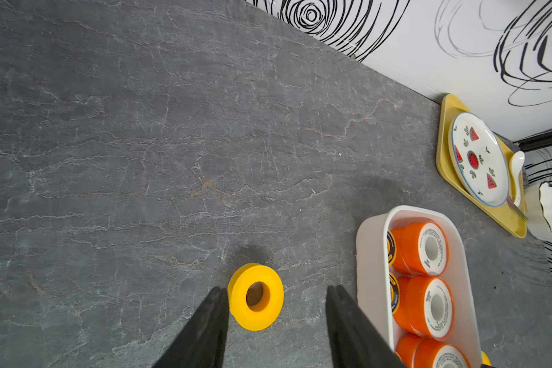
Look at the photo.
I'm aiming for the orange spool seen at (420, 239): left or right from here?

right

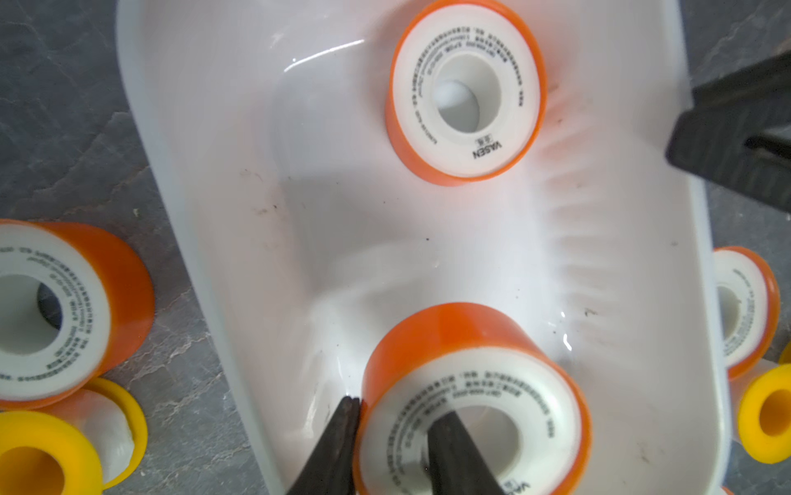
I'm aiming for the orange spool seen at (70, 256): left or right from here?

left

